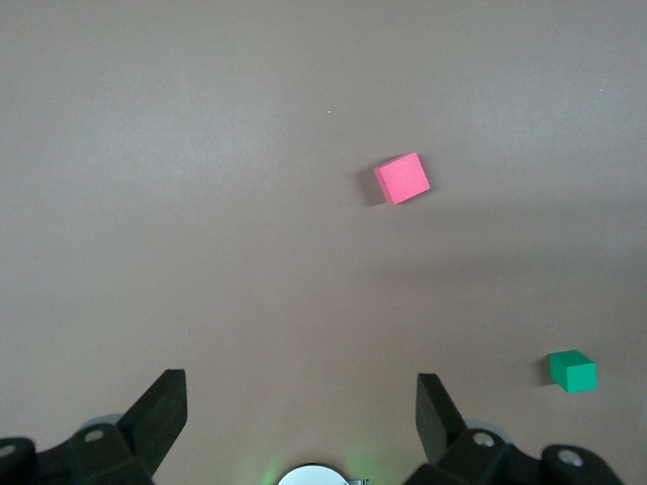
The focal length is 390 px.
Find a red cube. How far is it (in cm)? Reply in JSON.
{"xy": [403, 179], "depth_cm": 57.9}
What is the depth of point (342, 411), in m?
0.715
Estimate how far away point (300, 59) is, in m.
0.600
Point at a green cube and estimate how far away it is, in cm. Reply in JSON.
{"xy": [573, 371], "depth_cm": 65.6}
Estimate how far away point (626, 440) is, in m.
0.739
